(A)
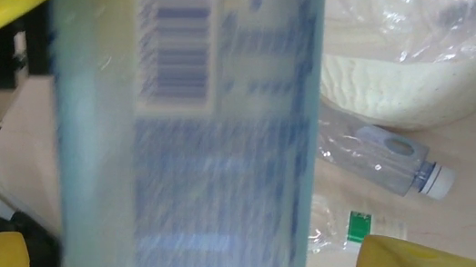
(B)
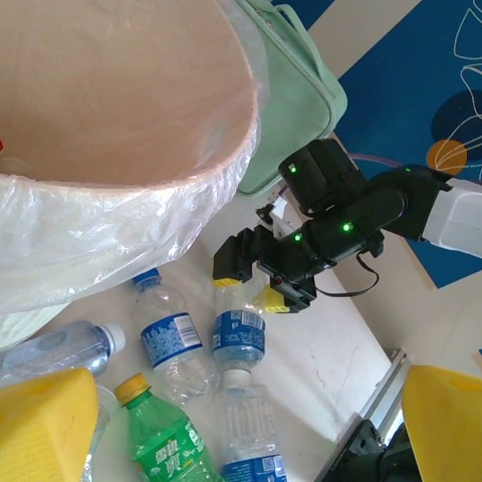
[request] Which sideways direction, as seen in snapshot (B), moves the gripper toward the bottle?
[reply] left
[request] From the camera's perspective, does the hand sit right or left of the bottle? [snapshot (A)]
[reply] left
